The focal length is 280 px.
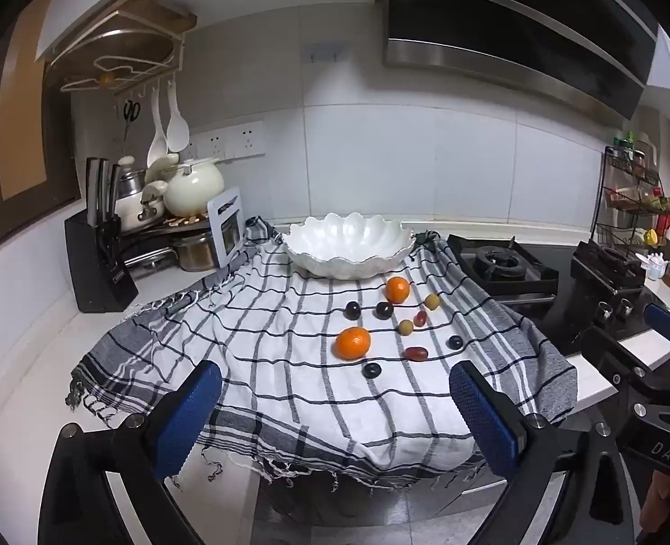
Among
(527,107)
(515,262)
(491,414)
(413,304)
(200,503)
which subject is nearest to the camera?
(491,414)

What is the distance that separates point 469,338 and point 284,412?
27.1 centimetres

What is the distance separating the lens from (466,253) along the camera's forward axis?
598 mm

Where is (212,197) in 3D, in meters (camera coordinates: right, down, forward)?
(-0.286, -0.178, 0.587)

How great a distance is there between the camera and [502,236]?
2.391 ft

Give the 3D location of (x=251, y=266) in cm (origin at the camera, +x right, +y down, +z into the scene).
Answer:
(-18.6, -1.4, 60.0)

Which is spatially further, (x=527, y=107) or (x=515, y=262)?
(x=527, y=107)

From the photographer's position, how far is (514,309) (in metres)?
0.417

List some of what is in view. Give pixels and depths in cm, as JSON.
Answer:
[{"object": "black knife block", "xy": [97, 264], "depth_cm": 40.7}, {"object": "white scalloped bowl", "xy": [398, 240], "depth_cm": 63.1}, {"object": "checked cloth", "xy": [266, 337], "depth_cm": 40.0}]

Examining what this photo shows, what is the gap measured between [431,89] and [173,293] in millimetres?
793

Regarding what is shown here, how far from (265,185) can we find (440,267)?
487 millimetres

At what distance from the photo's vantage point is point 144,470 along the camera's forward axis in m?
0.044

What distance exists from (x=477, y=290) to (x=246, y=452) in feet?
1.367

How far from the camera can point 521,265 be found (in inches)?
18.73

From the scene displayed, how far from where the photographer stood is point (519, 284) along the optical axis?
0.415 meters

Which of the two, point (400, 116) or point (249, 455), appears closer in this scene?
point (249, 455)

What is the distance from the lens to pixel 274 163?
67.2 centimetres

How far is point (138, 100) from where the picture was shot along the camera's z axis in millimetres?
473
